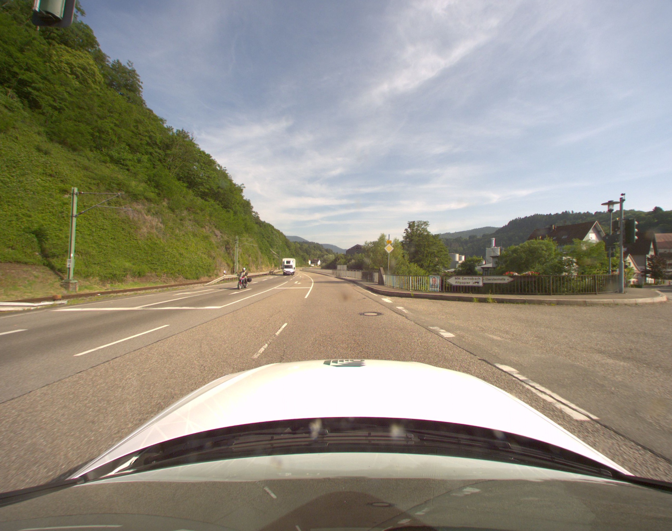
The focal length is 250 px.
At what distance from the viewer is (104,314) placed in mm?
9043

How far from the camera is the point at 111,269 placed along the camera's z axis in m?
23.3

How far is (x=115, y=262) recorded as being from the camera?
24.7 metres

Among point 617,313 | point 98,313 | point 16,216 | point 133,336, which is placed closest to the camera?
point 133,336

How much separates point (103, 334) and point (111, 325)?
1.12 metres

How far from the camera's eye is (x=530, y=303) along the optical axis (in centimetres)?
1034

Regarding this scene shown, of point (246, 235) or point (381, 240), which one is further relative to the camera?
point (246, 235)

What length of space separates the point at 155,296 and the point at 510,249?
6779cm

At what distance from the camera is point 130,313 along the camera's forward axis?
9184mm

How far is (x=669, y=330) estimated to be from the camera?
593 cm

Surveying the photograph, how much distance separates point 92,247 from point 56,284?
24.1ft

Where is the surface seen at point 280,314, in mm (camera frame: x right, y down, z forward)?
(-2083, 1723, 8675)

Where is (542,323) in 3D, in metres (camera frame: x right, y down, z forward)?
(5.38, 1.58, 6.72)

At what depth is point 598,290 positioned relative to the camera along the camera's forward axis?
38.7 ft

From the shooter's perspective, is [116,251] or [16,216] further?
[116,251]

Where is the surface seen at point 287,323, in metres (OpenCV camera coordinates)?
(-1.49, 1.67, 7.08)

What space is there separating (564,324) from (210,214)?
55054 mm

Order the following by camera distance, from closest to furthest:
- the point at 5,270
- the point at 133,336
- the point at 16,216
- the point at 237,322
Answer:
the point at 133,336 → the point at 237,322 → the point at 5,270 → the point at 16,216

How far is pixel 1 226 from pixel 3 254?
308 cm

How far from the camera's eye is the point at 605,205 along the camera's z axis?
1475 cm

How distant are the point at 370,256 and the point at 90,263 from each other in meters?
26.3

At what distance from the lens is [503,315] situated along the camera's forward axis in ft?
26.5

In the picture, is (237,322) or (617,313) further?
(617,313)
